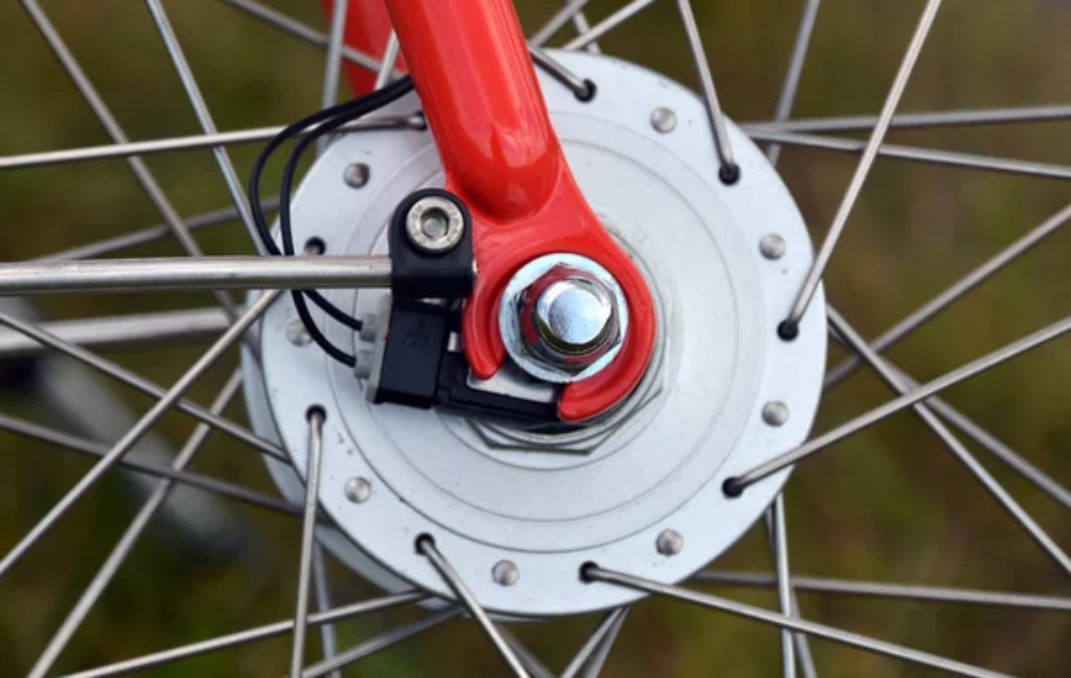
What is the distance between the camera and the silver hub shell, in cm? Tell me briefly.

Roughly 30.0 centimetres from the viewpoint.

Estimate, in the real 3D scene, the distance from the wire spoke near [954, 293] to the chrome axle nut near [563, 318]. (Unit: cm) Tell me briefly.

Approximately 9.2 centimetres.

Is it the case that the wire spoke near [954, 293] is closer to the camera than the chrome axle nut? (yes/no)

No

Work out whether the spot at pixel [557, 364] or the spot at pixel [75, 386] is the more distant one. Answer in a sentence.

The spot at pixel [75, 386] is further away.

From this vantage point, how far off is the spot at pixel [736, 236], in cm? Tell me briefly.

Close to 30.3 centimetres.

